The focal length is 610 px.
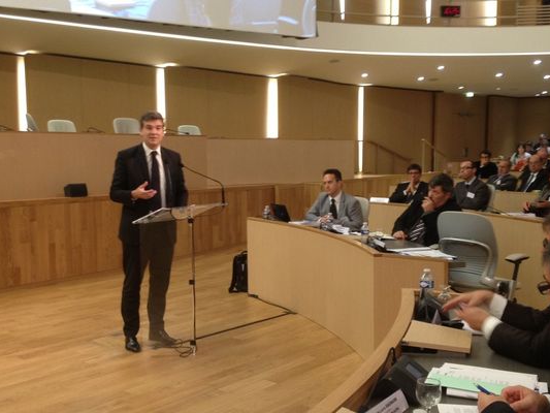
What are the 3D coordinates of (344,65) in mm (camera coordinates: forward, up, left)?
(12556, 2898, -1423)

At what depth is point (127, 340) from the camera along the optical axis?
4.45 m

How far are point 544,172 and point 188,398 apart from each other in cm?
647

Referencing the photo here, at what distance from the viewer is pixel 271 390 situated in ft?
12.2

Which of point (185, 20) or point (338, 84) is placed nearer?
point (185, 20)

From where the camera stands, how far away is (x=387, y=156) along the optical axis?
16.8m

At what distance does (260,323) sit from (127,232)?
4.80ft

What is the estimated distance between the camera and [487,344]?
2268 mm

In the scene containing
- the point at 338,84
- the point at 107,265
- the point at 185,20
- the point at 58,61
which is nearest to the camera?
the point at 107,265

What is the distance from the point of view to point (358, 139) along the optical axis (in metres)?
16.2

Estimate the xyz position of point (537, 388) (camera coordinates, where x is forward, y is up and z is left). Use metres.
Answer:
(1.89, -0.56, -0.81)

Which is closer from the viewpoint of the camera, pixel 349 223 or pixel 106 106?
pixel 349 223

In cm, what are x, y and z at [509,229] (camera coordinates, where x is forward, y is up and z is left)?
(547, -21, -210)

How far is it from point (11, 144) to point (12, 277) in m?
1.43

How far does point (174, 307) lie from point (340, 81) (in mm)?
10610

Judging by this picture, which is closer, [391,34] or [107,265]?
[107,265]

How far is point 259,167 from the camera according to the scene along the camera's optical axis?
9.79 meters

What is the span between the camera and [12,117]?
1043 cm

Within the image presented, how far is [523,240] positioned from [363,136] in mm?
11204

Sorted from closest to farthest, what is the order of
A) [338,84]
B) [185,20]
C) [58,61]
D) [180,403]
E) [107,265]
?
[180,403], [107,265], [185,20], [58,61], [338,84]

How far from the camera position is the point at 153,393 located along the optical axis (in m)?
3.67

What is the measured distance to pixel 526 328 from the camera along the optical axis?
2321mm

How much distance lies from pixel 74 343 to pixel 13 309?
1341 mm
